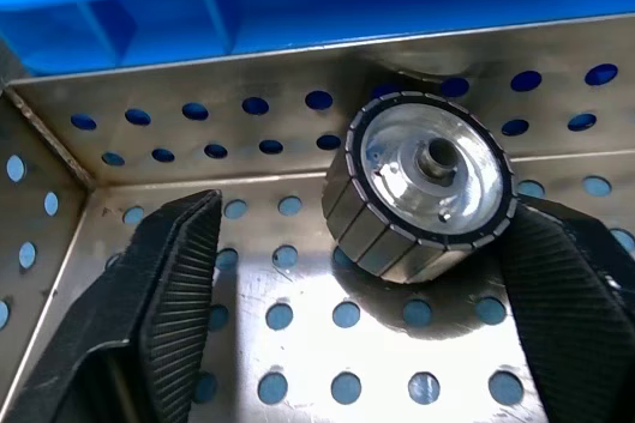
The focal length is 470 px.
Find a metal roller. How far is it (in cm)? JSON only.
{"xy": [420, 194], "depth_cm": 8.9}
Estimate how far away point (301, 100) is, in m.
0.107
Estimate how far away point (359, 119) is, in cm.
9.4
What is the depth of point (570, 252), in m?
0.073
